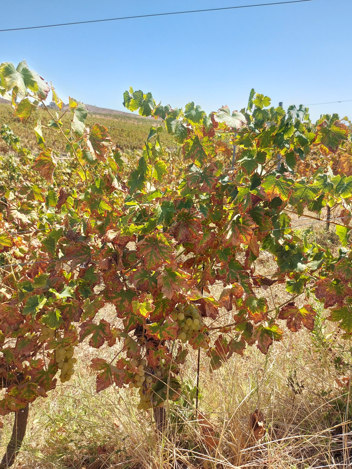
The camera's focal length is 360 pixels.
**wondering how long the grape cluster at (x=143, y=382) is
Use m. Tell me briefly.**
Measured end to end, the grape cluster at (x=143, y=382) is approximately 0.19 m.

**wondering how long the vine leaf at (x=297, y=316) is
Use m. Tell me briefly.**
Measured end to end, the vine leaf at (x=297, y=316) is approximately 0.13 m.

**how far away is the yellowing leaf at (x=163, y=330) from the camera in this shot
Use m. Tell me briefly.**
The camera sees the yellowing leaf at (x=163, y=330) at a depth of 1.20 m.

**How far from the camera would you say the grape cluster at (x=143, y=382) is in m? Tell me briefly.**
Relative to the camera, the grape cluster at (x=143, y=382) sits at a depth of 1.37 m.

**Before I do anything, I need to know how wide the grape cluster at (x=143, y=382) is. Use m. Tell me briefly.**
The width across the grape cluster at (x=143, y=382) works out to 0.12 m.

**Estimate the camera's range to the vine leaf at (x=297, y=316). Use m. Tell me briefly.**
Measured from the camera, the vine leaf at (x=297, y=316) is 1.37 m away.

